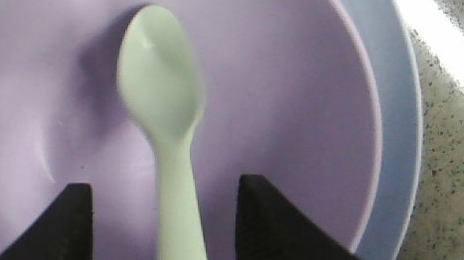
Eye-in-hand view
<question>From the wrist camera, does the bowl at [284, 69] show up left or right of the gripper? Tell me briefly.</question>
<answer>The lateral correction needed for the bowl at [284, 69] is to the right.</answer>
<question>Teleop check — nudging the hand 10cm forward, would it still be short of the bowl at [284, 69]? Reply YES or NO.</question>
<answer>NO</answer>
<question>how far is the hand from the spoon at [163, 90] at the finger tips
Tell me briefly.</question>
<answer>The distance separating the spoon at [163, 90] from the fingertips is 4.8cm.</answer>
